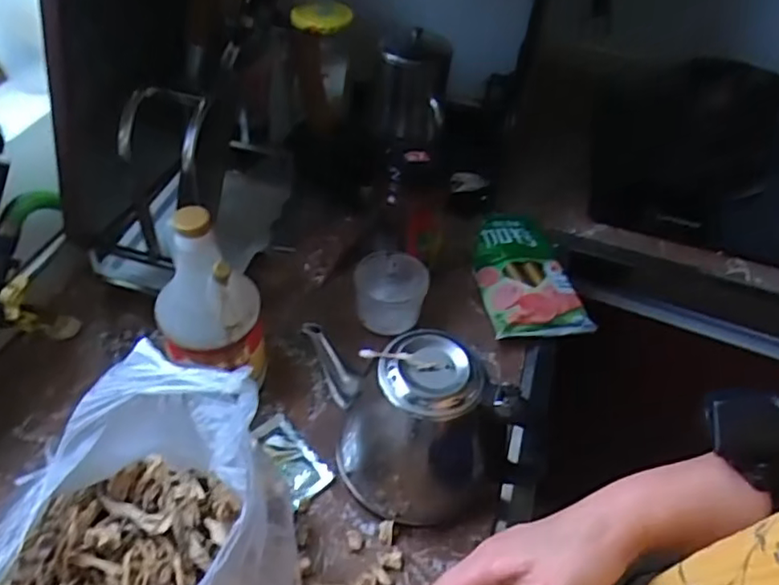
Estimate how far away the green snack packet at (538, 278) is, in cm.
73.9
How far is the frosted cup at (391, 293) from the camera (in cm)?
67.5
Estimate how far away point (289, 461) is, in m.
0.572
